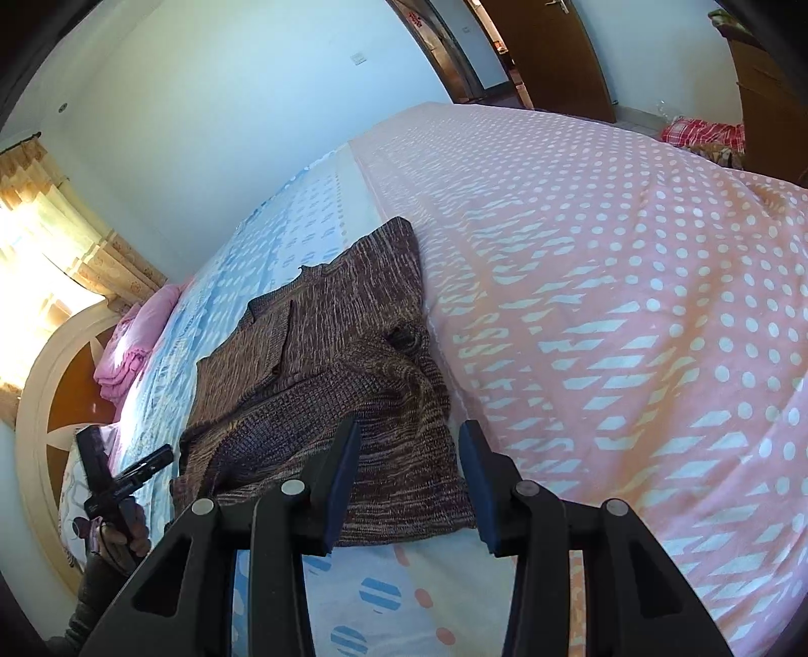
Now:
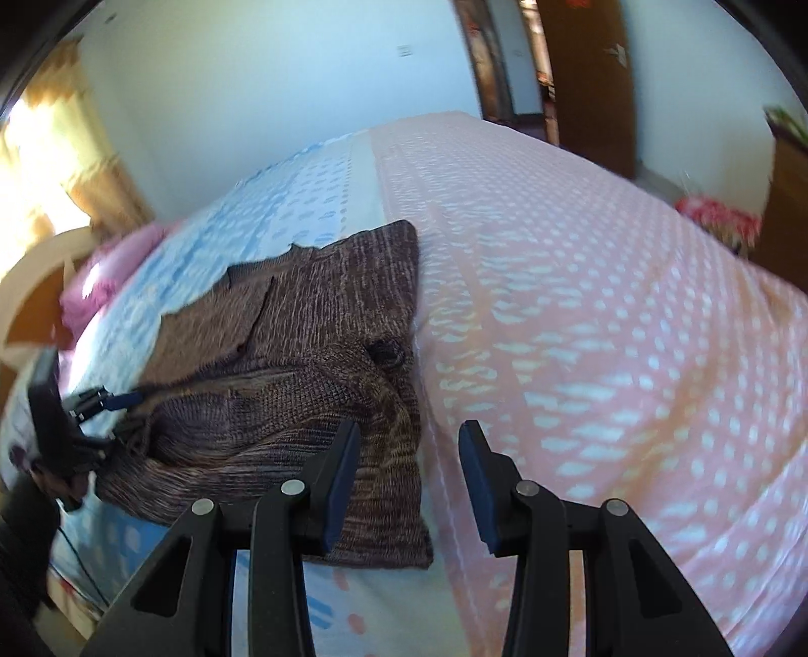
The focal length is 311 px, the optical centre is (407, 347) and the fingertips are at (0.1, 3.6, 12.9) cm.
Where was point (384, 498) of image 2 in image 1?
[423, 465]
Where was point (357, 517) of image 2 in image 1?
[403, 490]
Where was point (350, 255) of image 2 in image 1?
[356, 262]
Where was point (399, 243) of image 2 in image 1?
[397, 239]
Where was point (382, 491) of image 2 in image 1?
[420, 459]
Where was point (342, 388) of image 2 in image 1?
[372, 379]
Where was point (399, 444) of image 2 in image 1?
[427, 412]
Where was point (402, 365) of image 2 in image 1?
[420, 344]
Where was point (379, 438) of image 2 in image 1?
[411, 414]
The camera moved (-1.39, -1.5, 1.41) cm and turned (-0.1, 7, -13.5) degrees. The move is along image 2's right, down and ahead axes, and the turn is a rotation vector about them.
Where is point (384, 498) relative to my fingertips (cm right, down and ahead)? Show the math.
Match in image 1: (423, 465)
Lens distortion: too large to triangulate
Depth ≈ 14.2 cm
Right of the camera ≈ -1.2 cm
Down from the camera ≈ 7.5 cm
Offset = (right, down, depth) - fingertips = (-1.2, 7.5, 14.2) - (0.1, 3.6, 12.9) = (-1.3, 3.9, 1.3) cm
Is that point where the fingertips would close? no
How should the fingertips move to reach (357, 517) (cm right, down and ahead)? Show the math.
Match in image 1: (403, 490)
Lens distortion: too large to triangulate
Depth ≈ 14.0 cm
Right of the camera ≈ -2.6 cm
Down from the camera ≈ 8.7 cm
Offset = (right, down, depth) - fingertips = (-2.6, 8.7, 14.0) - (0.1, 3.6, 12.9) = (-2.7, 5.1, 1.1) cm
Is that point where the fingertips would close? no
